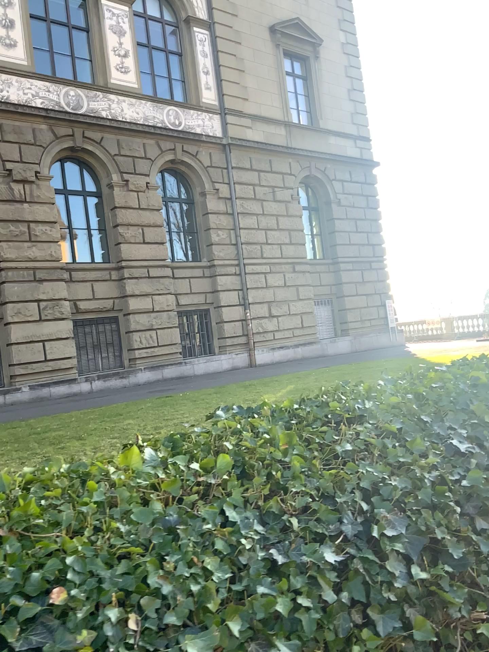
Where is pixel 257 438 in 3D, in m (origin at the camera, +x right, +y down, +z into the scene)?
(0.04, 0.36, 1.64)

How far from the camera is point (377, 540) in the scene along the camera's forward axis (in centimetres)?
132

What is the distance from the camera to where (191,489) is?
137cm

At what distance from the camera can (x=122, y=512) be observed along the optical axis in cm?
121

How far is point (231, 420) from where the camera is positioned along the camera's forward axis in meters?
1.83

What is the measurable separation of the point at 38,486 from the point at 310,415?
0.90 meters

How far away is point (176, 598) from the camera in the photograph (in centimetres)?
102

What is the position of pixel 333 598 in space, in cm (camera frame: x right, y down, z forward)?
(19, 58, 113)

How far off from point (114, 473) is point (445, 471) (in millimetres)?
944

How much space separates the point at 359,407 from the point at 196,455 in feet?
2.28

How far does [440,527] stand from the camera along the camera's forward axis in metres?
1.42

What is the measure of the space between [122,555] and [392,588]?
0.59 metres

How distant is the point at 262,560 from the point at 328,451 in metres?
0.50

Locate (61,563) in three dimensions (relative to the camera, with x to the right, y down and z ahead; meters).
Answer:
(-0.35, 0.47, 1.05)

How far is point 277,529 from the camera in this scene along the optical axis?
1.27 metres

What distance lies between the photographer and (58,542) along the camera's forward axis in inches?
43.1

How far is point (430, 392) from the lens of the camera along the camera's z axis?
7.05 ft
